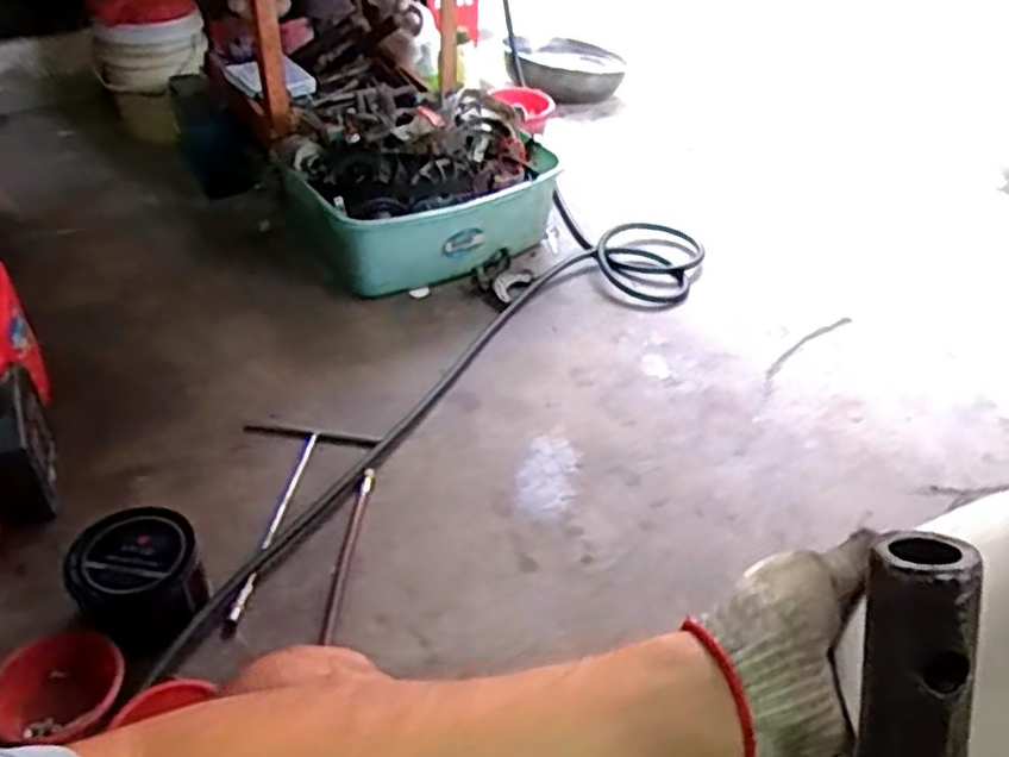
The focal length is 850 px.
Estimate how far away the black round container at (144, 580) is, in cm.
89.7
